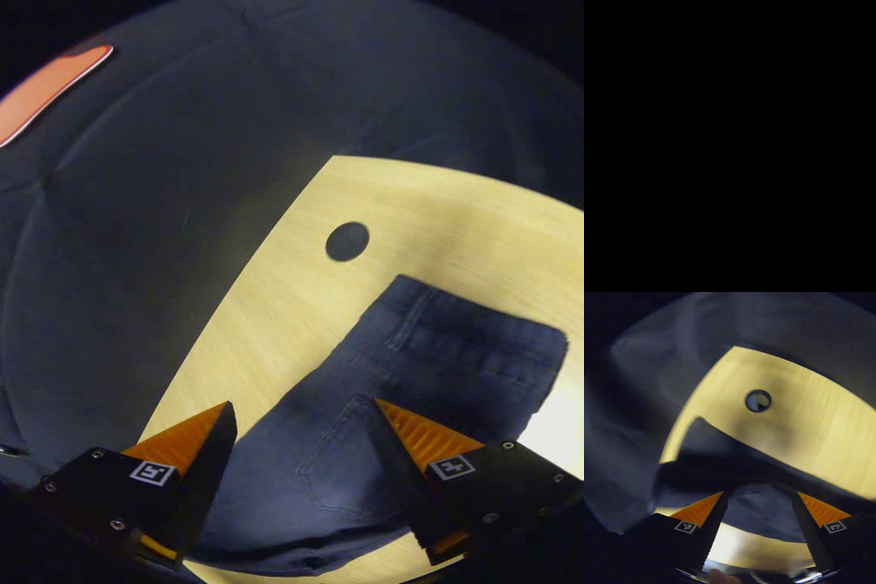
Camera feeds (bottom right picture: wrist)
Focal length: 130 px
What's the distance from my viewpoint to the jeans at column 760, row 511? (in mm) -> The camera is 240 mm from the jeans at column 760, row 511.
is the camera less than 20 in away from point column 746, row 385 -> Yes.
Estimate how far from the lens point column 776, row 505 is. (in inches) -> Close to 9.2 in.
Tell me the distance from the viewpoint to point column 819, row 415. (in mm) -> Looks like 248 mm.
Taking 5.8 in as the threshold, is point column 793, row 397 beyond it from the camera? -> Yes.
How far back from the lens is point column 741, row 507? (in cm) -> Somewhere near 25.2 cm.
